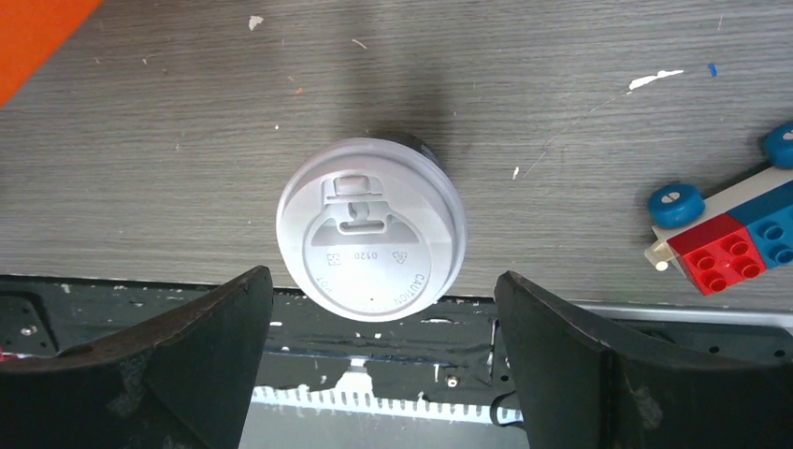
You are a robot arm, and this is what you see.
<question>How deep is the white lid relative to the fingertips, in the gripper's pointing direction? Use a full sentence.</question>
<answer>The along-axis distance from the fingertips to the white lid works out to 32mm.</answer>
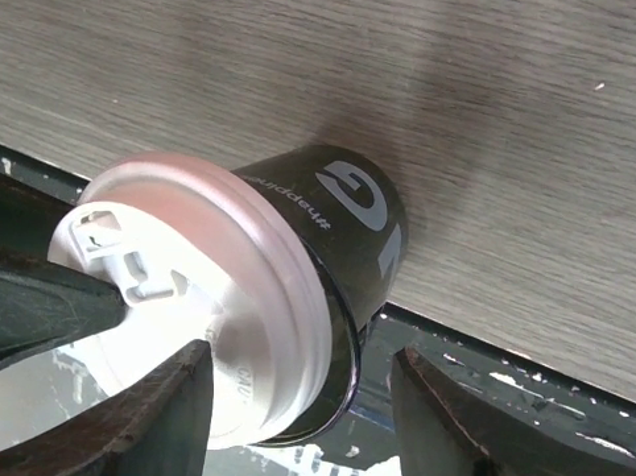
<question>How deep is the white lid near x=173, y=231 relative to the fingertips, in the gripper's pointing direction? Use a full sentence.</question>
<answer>The along-axis distance from the fingertips to the white lid works out to 15mm.</answer>
